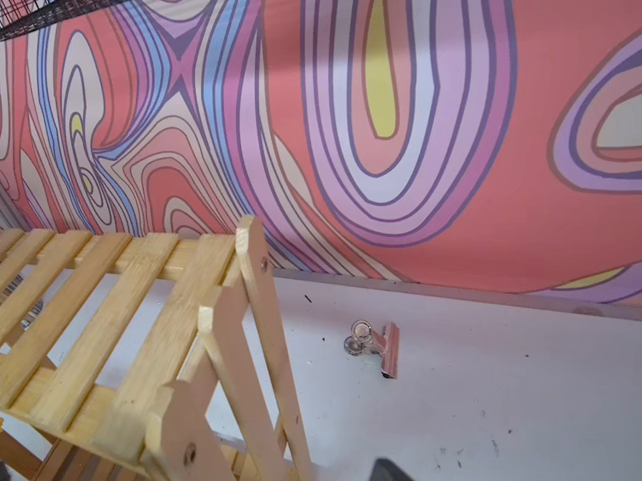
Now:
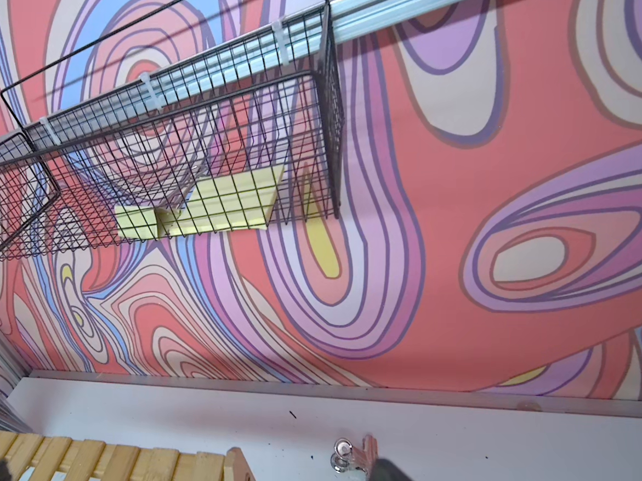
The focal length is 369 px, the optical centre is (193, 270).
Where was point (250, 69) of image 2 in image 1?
out of view
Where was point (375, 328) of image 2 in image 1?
[422, 208]
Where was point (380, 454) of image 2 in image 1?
[402, 345]
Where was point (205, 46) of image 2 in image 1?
out of view
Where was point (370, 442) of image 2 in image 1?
[392, 331]
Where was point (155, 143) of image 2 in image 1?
out of view
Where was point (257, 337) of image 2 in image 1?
[280, 212]
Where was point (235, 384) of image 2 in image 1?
hidden
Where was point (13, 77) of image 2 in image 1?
out of view
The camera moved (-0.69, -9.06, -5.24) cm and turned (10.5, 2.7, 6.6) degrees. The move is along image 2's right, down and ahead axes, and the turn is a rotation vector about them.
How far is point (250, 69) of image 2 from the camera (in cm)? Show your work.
Same point in image 1: out of view, so can't triangulate
Estimated depth ≈ 33.7 cm
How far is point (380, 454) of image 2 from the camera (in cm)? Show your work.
Same point in image 1: (402, 345)
Lens distortion: small, but non-square pixels can throw off triangulation
Estimated depth ≈ 46.5 cm
